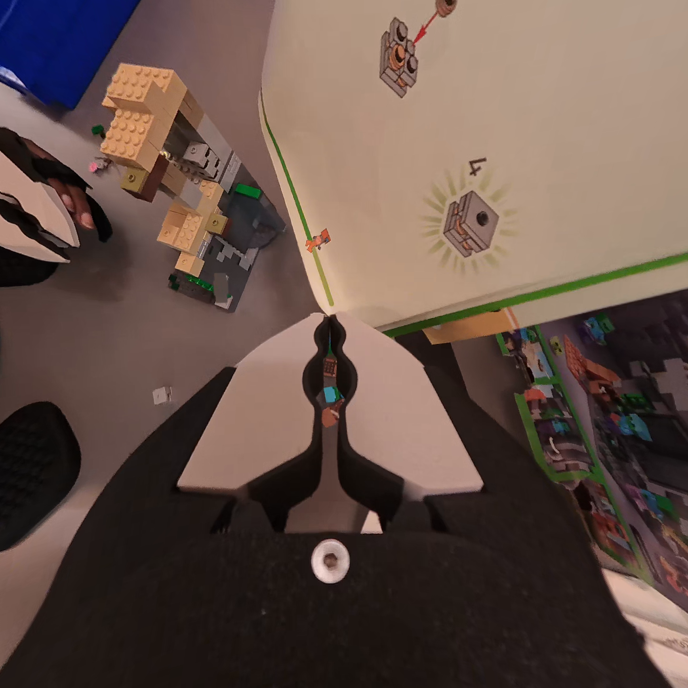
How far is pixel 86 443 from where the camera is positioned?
1.215ft

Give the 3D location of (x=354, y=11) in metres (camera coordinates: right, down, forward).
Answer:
(0.003, -0.108, 0.101)

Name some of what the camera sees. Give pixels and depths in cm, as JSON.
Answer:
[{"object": "instruction booklet", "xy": [526, 121], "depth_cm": 7.8}]

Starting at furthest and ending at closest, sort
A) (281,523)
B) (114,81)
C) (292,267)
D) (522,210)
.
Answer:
(292,267) > (281,523) > (114,81) > (522,210)

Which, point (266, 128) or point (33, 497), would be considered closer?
point (266, 128)

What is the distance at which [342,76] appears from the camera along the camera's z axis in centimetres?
11.1

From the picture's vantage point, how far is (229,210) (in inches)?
11.48

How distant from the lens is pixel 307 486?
0.074 meters

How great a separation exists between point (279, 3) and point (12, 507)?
0.538 metres

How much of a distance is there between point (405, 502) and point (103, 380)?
0.437 meters

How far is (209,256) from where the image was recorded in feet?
0.937

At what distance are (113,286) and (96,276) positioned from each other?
1.33 inches

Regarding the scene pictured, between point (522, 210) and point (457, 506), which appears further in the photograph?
point (522, 210)

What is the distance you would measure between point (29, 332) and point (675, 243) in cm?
59.9

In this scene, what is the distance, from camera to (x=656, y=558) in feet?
0.640

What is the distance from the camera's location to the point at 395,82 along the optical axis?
0.099 meters

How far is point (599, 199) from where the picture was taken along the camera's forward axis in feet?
0.239

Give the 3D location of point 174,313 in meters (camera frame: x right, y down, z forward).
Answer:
(-0.204, -0.037, 0.369)
